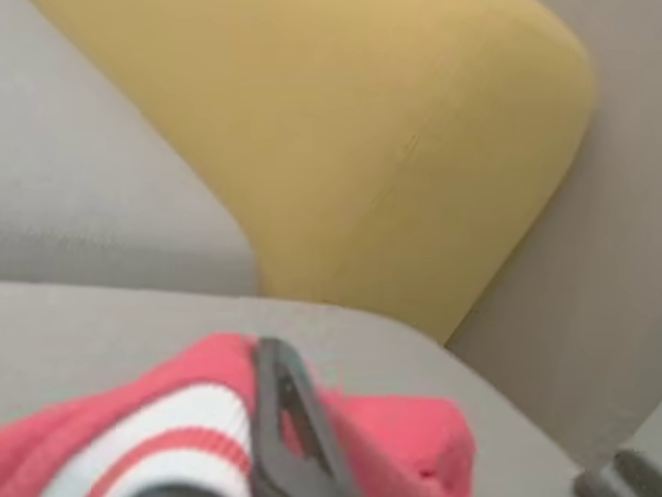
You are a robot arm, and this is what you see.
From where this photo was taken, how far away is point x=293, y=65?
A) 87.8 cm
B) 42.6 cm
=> A)
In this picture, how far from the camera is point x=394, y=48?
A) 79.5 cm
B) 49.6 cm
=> A)
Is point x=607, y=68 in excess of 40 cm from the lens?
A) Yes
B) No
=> A)
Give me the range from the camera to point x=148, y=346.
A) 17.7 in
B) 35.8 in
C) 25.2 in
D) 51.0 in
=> A)
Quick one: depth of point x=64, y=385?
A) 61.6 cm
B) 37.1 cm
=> B)
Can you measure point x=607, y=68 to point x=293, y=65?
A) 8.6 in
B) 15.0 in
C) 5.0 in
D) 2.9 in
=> B)
